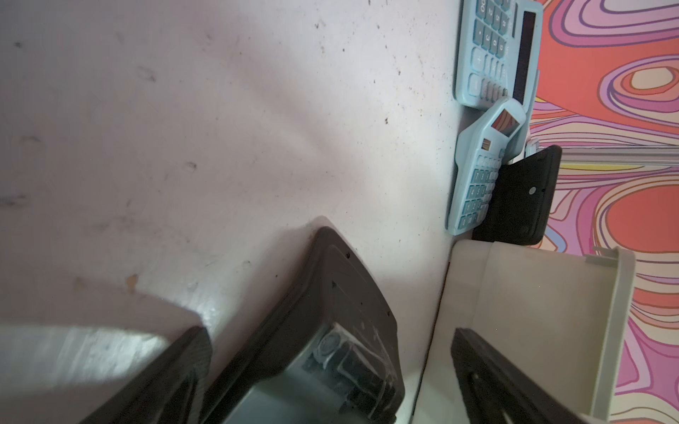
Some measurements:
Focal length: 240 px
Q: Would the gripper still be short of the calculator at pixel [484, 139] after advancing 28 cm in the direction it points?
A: no
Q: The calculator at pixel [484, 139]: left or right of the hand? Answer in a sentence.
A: Relative to the gripper, the calculator at pixel [484, 139] is on the right.
